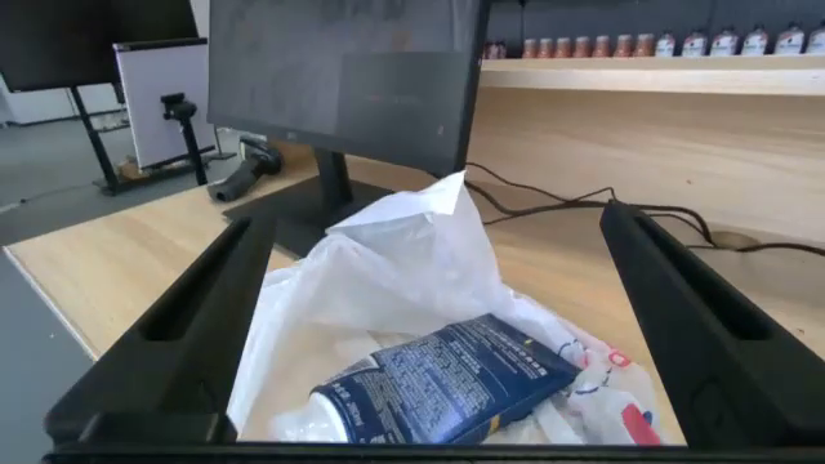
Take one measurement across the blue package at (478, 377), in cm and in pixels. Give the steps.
Physical span ≈ 12.3 cm
Endpoints: (346, 427), (550, 351)
Apparent span = √((550 - 346)² + (427 - 351)²) = 218 px
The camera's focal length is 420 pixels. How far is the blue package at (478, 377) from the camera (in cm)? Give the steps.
Distance from the camera = focal length × physical span / apparent span = 420 × 12.3 / 218 = 23.7 cm
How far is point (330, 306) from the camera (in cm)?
26.9
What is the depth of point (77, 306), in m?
0.403
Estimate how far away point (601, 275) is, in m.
0.370
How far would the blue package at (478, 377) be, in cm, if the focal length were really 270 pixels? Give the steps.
Distance from the camera = focal length × physical span / apparent span = 270 × 12.3 / 218 = 15.2 cm
